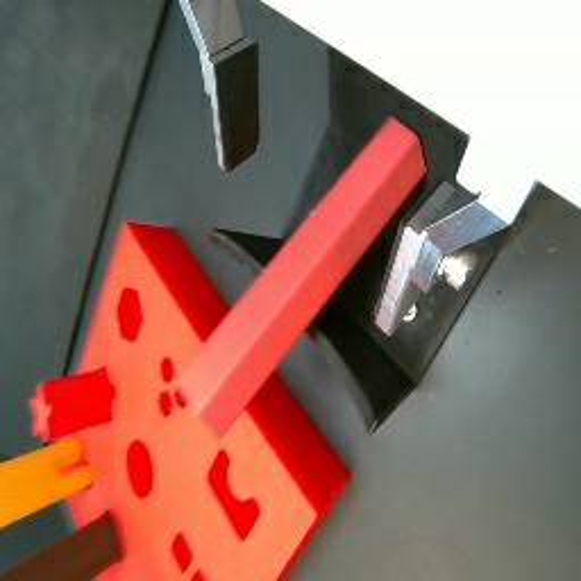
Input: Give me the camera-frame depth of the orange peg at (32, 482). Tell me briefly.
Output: About 0.302 m.
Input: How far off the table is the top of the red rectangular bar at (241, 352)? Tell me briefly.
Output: It reaches 0.114 m.
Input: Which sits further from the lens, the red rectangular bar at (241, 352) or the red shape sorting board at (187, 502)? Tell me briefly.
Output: The red shape sorting board is the farther one.
